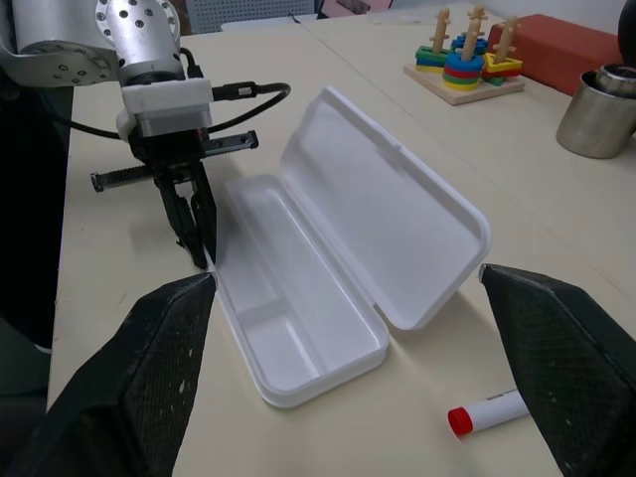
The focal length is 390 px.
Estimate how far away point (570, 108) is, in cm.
43.1
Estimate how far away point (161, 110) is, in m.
0.223
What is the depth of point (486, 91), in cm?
51.5
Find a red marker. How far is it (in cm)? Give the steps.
Position in the image: (480, 414)
Edge pixels: (483, 399), (491, 425)
Size in the image = sqrt((491 - 483)^2 + (425 - 399)^2) = 27 px
True size ≈ 1.5 cm
Distance from the camera = focal length * true size / size in the image = 390 * 1.5 / 27 = 21.7 cm
